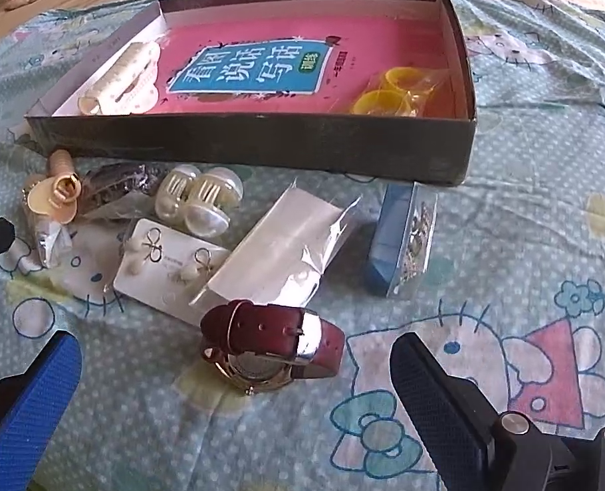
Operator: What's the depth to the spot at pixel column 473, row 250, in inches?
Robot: 7 inches
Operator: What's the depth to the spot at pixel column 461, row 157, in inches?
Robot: 8 inches
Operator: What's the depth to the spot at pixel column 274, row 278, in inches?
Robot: 7 inches
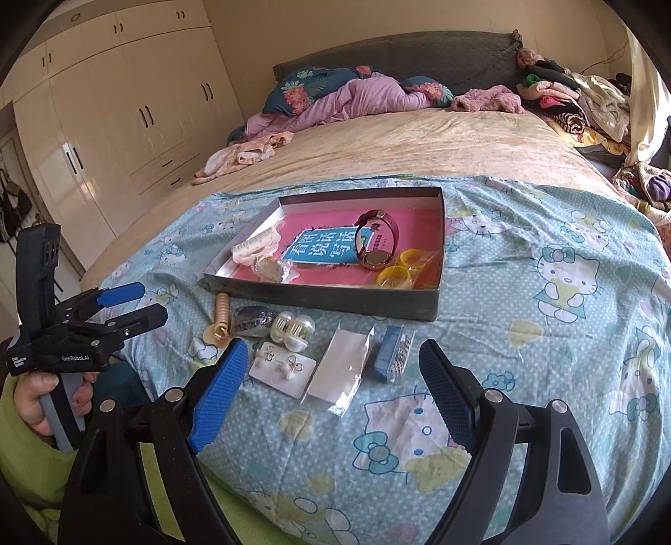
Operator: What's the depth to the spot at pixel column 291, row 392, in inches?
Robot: 9 inches
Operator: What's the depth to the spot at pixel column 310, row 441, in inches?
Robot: 7 inches
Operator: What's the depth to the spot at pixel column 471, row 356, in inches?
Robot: 8 inches
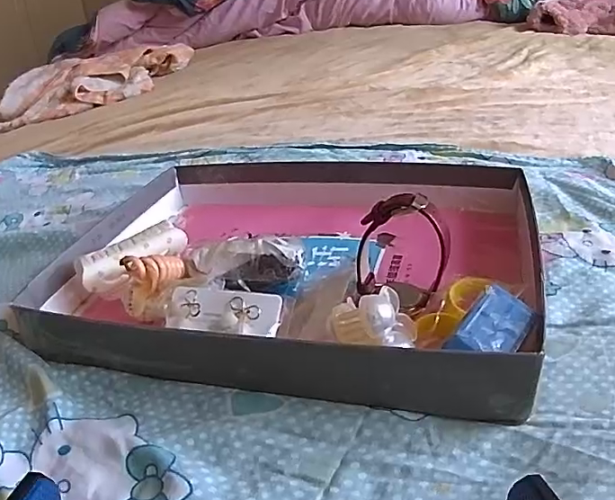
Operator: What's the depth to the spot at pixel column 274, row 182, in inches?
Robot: 18 inches
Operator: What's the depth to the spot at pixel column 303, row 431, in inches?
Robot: 10 inches
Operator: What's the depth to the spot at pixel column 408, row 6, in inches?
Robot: 57 inches
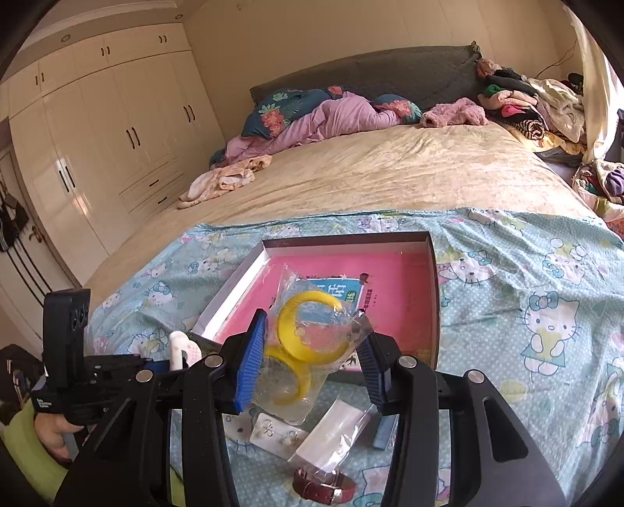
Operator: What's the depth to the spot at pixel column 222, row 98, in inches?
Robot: 91 inches
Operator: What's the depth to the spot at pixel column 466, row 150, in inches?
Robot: 27 inches
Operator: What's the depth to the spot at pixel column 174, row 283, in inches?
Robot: 19 inches
